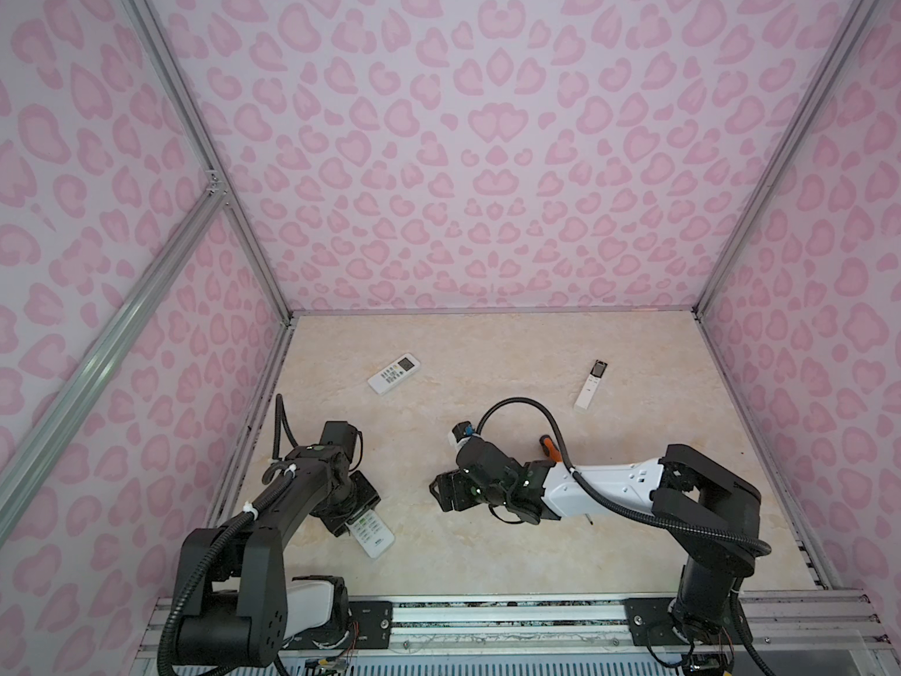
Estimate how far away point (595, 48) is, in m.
0.795
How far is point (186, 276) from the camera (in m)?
0.867
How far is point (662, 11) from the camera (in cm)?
75.6
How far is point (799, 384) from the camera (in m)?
0.929
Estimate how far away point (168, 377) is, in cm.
81.6
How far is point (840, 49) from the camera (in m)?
0.764
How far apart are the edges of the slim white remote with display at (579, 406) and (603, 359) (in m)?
0.145
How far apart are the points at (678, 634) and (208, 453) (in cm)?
96.0
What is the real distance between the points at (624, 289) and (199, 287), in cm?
104.5
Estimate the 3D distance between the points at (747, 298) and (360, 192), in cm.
97.2
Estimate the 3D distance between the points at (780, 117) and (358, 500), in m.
1.109
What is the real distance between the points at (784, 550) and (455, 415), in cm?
70.0
